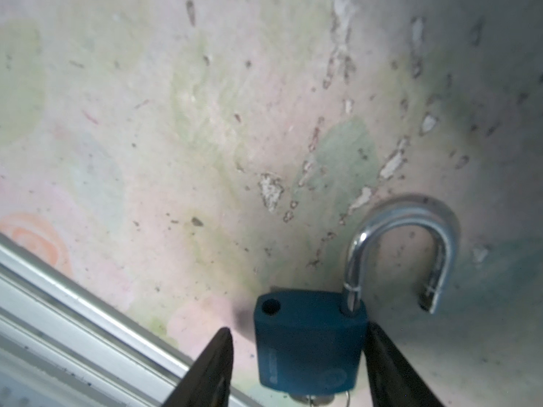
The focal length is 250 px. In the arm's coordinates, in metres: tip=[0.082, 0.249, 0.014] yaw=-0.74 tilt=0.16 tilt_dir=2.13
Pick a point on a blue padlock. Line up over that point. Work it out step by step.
Blue padlock: at (308, 347)
Going straight down, the gripper lands at: (292, 339)
Offset right in the picture ≈ 0.007 m
Offset up in the picture ≈ 0.009 m, ignoring height (the point only appears below the landing spot because of the viewpoint)
Picture right, in the arm's axes = (cos(yaw), sin(yaw)) = (cos(-0.74), sin(-0.74)) = (0.738, -0.674)
Picture up, in the arm's axes = (-sin(yaw), cos(yaw)) = (0.674, 0.738)
Move = offset right · picture right + offset up · picture up = 0.007 · (0.738, -0.674) + 0.009 · (0.674, 0.738) = (0.011, 0.002) m
Goal = tip + move = (0.082, 0.249) + (0.011, 0.002) = (0.093, 0.251) m
Distance to move = √(0.011² + 0.002²) = 0.011 m
Lined up to begin with (within 0.02 m)? 0.011 < 0.02, so yes
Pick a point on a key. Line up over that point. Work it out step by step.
Key: at (308, 394)
Going straight down, the gripper lands at: (292, 339)
Offset right in the picture ≈ 0.007 m
Offset up in the picture ≈ -0.012 m
Picture right, in the arm's axes = (cos(yaw), sin(yaw)) = (cos(-0.74), sin(-0.74)) = (0.738, -0.674)
Picture up, in the arm's axes = (-sin(yaw), cos(yaw)) = (0.674, 0.738)
Move = offset right · picture right + offset up · picture up = 0.007 · (0.738, -0.674) + (-0.012) · (0.674, 0.738) = (-0.003, -0.014) m
Goal = tip + move = (0.082, 0.249) + (-0.003, -0.014) = (0.079, 0.235) m
Distance to move = √((-0.003)² + (-0.014)²) = 0.014 m
Lined up to begin with (within 0.02 m)? 0.014 < 0.02, so yes
